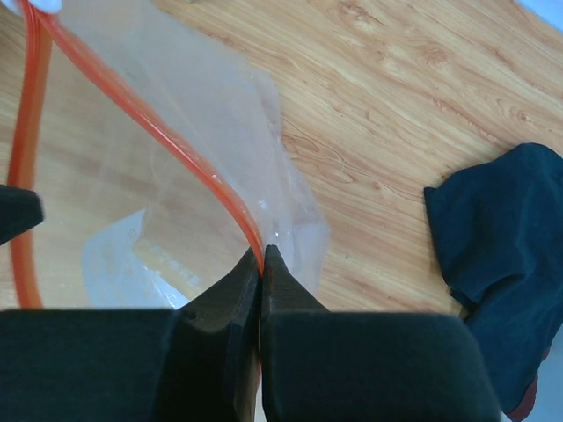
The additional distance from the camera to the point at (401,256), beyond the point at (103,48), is eight centimetres.
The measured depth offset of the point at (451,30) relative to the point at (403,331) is forty-one centimetres.
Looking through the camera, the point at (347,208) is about thirty-eight centimetres away.
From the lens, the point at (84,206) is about thirty-one centimetres away.
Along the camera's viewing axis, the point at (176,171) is thirty-three centimetres out.
